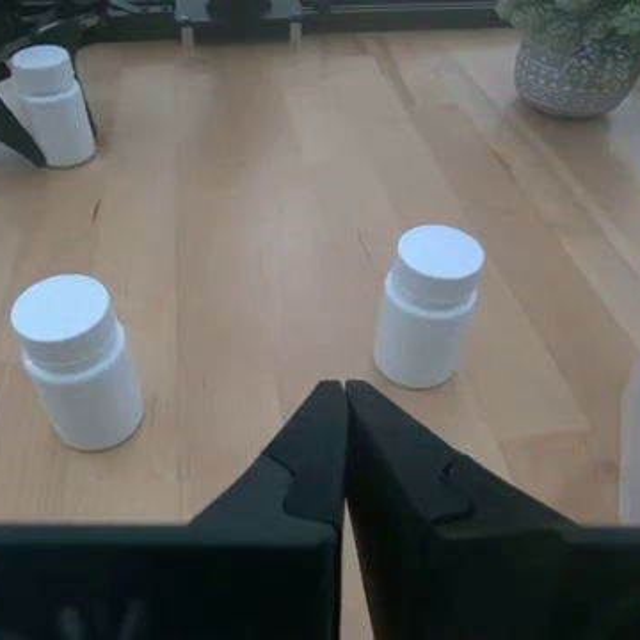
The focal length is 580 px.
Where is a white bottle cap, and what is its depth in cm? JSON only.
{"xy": [41, 63], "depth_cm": 36.1}
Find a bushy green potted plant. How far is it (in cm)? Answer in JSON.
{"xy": [598, 43], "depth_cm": 39.6}
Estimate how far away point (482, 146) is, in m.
0.437
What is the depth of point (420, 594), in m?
0.064
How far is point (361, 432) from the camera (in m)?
0.086
